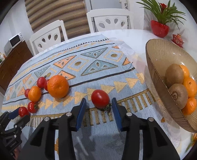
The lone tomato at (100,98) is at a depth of 107 mm.
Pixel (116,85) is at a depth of 143 mm.
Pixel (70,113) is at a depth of 75 mm.
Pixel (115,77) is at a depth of 154 mm.
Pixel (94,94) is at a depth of 113 mm.
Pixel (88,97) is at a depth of 136 mm.
